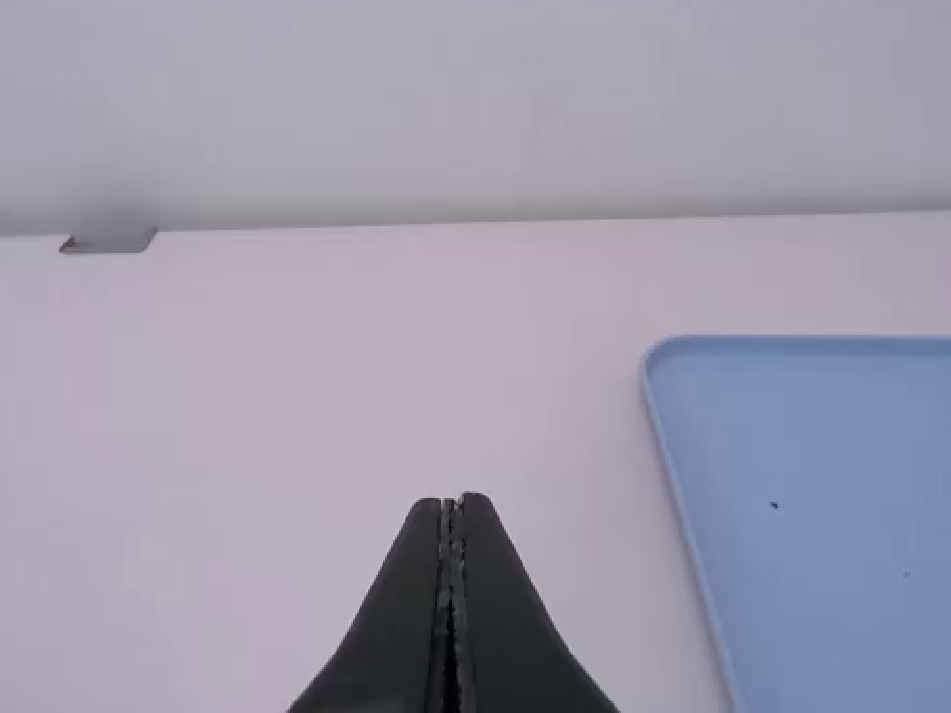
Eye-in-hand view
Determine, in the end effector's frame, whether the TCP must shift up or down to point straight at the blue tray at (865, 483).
down
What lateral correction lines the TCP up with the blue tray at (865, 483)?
194mm right
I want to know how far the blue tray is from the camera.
350mm
